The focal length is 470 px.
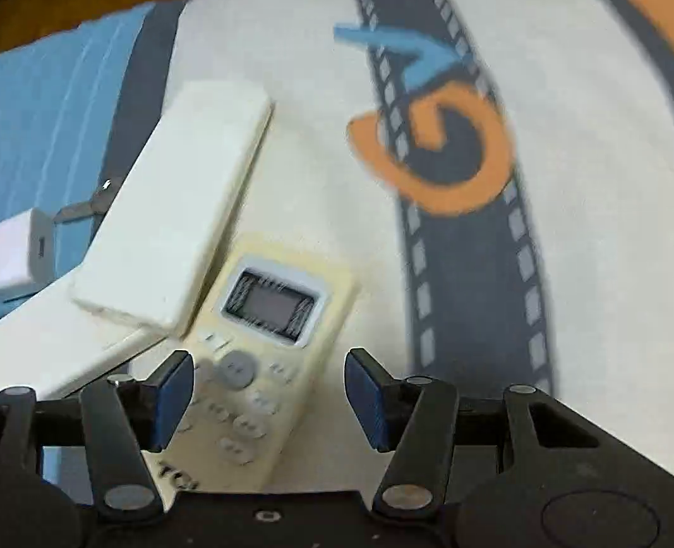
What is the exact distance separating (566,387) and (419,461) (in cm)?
12.8

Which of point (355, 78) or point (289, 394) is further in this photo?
point (355, 78)

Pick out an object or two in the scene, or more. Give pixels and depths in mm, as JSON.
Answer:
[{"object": "yellowed remote", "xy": [273, 315], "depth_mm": 176}]

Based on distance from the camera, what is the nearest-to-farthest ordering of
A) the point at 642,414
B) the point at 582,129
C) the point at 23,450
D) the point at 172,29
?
the point at 23,450 < the point at 642,414 < the point at 582,129 < the point at 172,29

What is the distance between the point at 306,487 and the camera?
0.535 ft

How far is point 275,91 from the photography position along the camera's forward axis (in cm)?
23.5

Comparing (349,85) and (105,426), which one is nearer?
(105,426)

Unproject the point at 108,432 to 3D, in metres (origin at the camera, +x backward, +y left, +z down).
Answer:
(-0.071, 0.038, 0.028)

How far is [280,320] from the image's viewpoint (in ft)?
0.58

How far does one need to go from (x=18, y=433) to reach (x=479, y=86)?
23.9 centimetres

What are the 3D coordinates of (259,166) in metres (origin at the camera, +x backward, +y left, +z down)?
(-0.216, 0.036, -0.051)

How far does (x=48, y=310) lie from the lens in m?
0.18

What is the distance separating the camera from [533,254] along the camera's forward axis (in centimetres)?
18.9

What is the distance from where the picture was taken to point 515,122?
0.21 meters

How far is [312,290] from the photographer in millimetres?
181

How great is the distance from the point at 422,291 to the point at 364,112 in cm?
9.4

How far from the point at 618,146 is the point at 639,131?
21 millimetres

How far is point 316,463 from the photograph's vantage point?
6.52 inches
